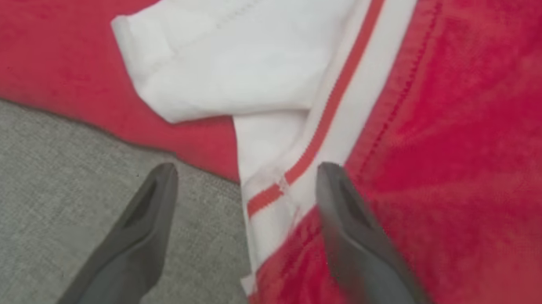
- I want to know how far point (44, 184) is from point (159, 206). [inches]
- 2.6 in
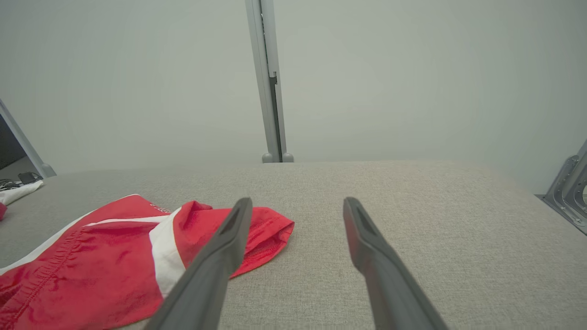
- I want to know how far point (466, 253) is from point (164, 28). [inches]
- 33.3 in
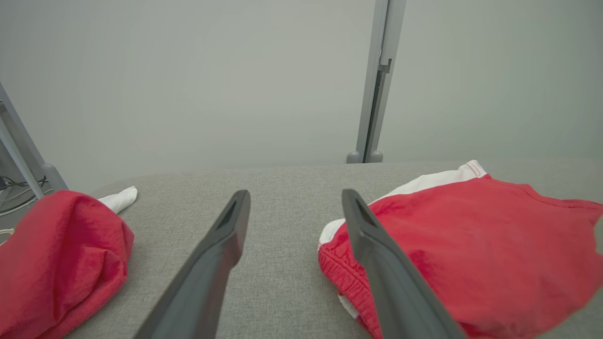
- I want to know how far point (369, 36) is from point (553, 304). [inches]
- 24.1 in
